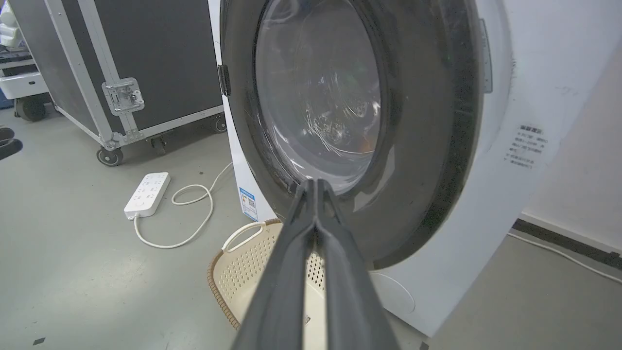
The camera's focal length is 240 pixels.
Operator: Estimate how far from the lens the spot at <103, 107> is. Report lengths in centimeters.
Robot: Looks like 88.8 cm.
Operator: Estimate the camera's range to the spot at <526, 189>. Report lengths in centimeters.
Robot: I'd say 27.4 cm.
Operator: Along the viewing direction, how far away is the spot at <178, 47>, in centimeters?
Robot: Estimated at 102.1 cm.
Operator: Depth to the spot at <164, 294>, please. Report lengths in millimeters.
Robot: It's 595 mm away.
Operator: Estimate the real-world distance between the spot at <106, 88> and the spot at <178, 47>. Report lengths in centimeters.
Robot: Looks like 33.6 cm.
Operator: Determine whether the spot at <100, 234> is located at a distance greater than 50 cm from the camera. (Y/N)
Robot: Y.
